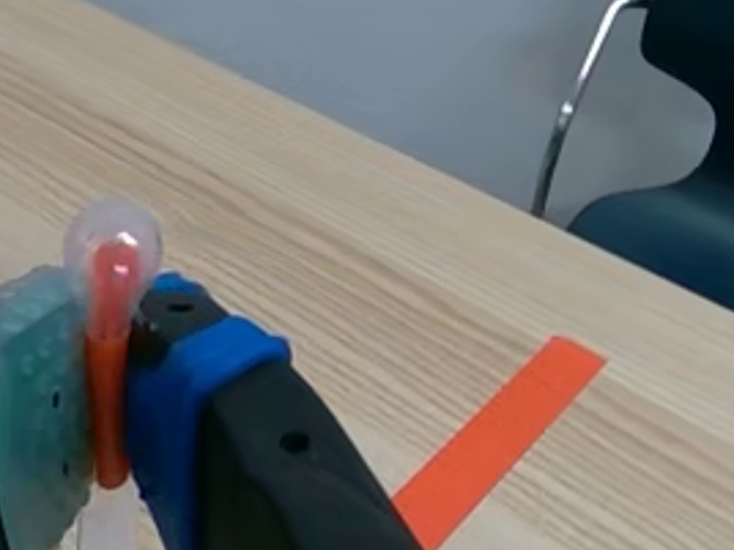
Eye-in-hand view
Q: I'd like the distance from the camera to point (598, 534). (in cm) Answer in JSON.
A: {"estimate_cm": 31.8}
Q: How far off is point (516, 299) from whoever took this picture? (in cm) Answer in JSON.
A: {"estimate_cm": 40.3}
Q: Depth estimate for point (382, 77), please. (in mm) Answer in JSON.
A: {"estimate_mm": 1071}
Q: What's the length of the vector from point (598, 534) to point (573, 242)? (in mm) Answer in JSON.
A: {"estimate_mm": 150}
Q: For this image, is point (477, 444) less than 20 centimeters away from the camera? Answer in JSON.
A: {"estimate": false}
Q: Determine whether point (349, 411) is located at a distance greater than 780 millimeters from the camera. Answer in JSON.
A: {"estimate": false}
